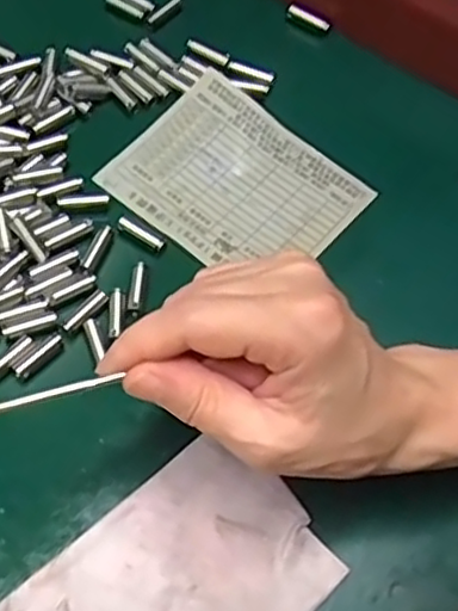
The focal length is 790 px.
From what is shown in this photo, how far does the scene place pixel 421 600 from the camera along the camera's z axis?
30.3 centimetres

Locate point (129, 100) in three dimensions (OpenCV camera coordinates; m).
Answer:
(-0.052, -0.105, 0.412)

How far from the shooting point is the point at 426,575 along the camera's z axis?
0.31 metres

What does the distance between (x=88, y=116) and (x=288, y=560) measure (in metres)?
0.24

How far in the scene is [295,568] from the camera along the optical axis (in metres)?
0.30

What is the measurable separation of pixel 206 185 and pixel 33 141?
0.09m

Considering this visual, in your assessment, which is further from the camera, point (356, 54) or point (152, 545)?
point (356, 54)

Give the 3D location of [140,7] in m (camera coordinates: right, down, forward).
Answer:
(-0.050, -0.162, 0.442)

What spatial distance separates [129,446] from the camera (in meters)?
0.32

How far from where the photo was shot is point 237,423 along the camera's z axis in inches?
9.92

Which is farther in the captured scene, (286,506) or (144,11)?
(144,11)

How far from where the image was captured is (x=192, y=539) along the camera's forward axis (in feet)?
0.99

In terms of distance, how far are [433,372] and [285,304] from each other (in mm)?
80

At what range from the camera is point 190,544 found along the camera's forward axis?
302 millimetres

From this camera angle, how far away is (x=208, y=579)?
29.6 centimetres

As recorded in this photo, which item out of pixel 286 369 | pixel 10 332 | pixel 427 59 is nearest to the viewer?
pixel 286 369

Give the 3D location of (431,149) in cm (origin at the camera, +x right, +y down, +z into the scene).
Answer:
(10.9, -8.4, 45.3)

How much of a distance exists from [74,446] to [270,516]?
0.09m

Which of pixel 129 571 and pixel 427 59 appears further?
pixel 427 59

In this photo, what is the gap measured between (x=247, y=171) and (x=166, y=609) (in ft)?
0.71

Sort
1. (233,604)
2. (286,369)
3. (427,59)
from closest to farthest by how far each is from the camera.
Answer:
(286,369), (233,604), (427,59)

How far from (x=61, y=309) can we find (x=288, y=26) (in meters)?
0.22

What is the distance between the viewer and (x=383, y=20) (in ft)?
1.41
